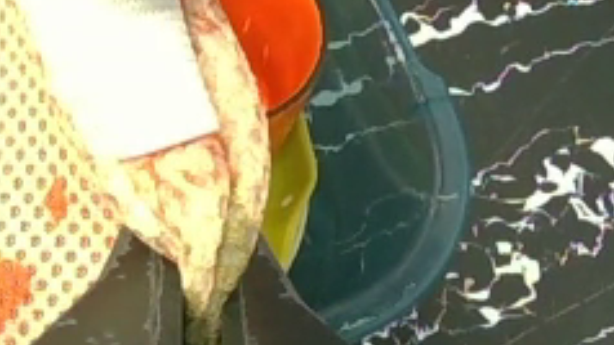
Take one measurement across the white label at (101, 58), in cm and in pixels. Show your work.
True size ≈ 1.6 cm
Edge pixels: (47, 74), (185, 34)
Size in pixels = √((185 - 47)² + (74 - 34)²) = 144 px
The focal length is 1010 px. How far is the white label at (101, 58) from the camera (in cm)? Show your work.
Distance = focal length × true size / size in pixels = 1010 × 1.6 / 144 = 11.2 cm
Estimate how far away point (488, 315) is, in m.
0.458
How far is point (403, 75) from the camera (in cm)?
41.9
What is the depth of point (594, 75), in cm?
52.4
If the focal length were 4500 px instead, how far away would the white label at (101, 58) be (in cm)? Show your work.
Distance = focal length × true size / size in pixels = 4500 × 1.6 / 144 = 50.0 cm
